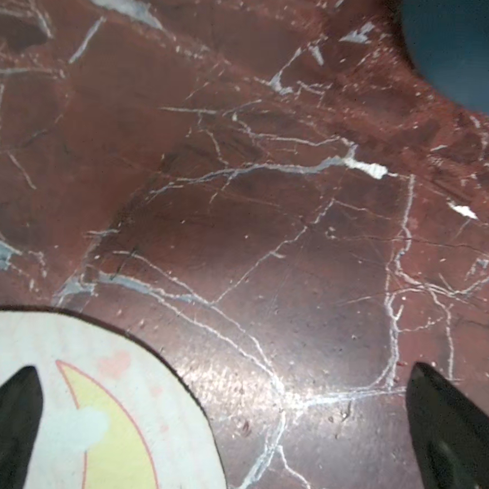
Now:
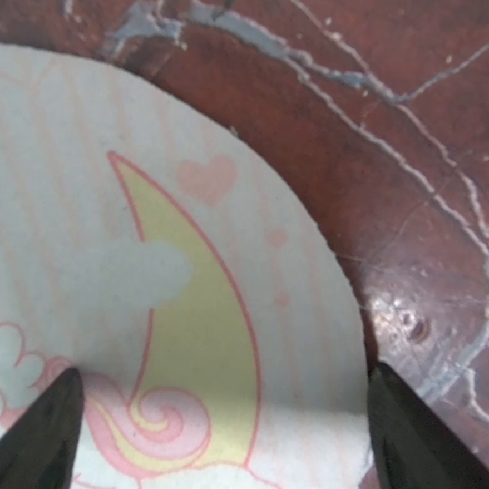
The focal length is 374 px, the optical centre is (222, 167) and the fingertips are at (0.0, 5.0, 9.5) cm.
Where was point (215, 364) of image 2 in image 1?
[128, 479]
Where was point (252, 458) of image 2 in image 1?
out of view
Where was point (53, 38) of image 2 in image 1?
[23, 302]
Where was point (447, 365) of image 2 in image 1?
[266, 446]
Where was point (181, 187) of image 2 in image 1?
[98, 372]
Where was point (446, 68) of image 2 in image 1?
[231, 285]
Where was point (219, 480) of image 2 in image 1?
out of view
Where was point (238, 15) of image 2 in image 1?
[124, 276]
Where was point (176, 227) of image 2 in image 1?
[97, 396]
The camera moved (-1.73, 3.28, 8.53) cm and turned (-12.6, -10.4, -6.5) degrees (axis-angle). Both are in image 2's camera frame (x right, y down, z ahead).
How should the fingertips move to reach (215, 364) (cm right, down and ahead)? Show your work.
Match in image 1: (128, 479)
Lens distortion: small
With the camera's turn undone = (128, 479) rotated by (12.6, 10.4, 6.5) degrees = (181, 346)
Disparity in x = 181 - 215 = -34 px
Pixels from centre = 181 - 222 = -41 px
Depth = (focal length * move right - pixels from centre * move ahead) / disparity = (374 * (-1.73) - (-41) * 8.53) / (-34) = (-647.02 - (-349.73)) / (-34) = -297.29 / (-34) = 8.7 cm
Right of the camera ~ -0.2 cm
Down from the camera ~ 4.3 cm
Offset = (right, down, depth) - fingertips = (-0.2, 4.3, 8.7) - (0.0, 5.0, 9.5) = (-0.2, -0.7, -0.8) cm
Between the fingers? maybe
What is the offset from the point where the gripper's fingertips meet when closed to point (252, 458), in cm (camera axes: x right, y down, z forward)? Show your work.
Match in image 1: out of view, so can't triangulate
Estimated depth ~ 10.0 cm
Right of the camera ~ 0.8 cm
Down from the camera ~ 7.3 cm
Offset = (right, down, depth) - fingertips = (0.8, 7.3, 10.0) - (0.0, 5.0, 9.5) = (0.8, 2.3, 0.5) cm
Between the fingers? no
